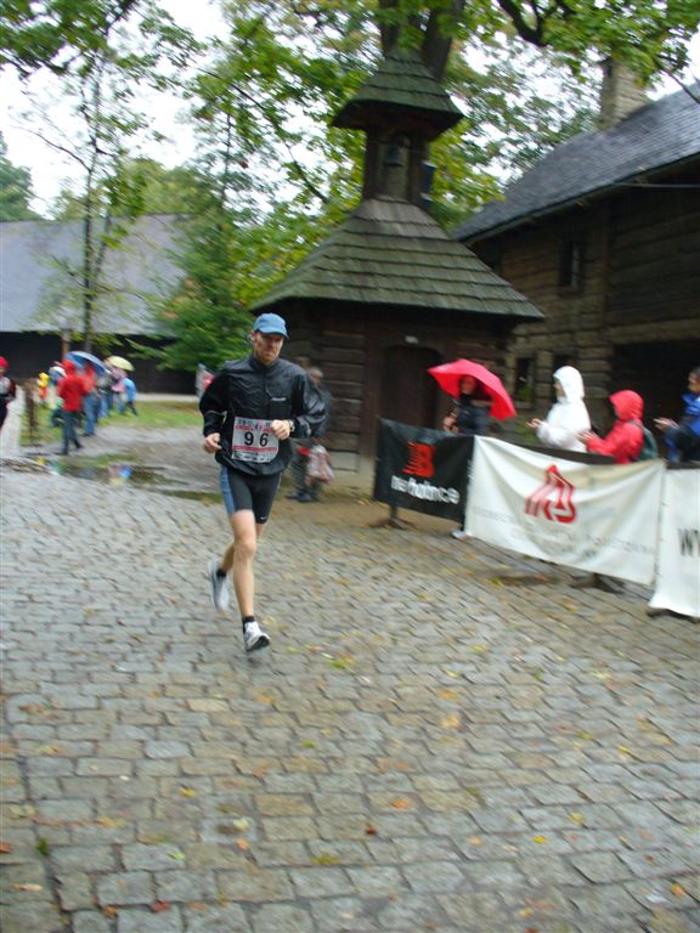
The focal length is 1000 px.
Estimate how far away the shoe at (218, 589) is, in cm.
562.0
